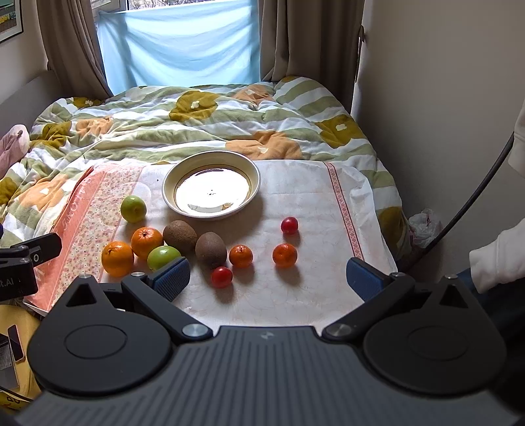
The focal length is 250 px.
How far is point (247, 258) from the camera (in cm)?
37.6
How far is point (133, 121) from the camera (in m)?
1.063
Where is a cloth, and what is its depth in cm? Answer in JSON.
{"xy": [310, 39], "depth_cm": 115.1}
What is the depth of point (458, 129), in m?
0.625
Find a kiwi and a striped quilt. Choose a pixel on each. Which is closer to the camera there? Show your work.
Kiwi: pixel (210, 249), depth ~ 37.3 cm
Striped quilt: pixel (290, 119), depth ~ 101.7 cm
Comparison: 37.3 < 101.7
Closer to the camera: kiwi
